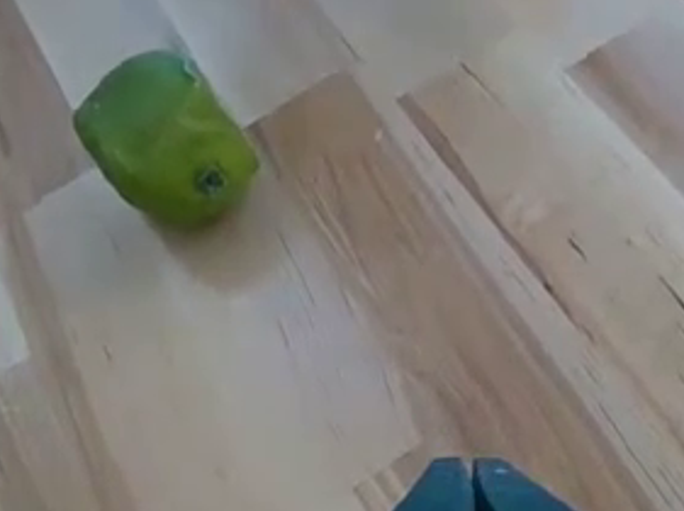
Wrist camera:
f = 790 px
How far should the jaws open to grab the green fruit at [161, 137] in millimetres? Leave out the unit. 35
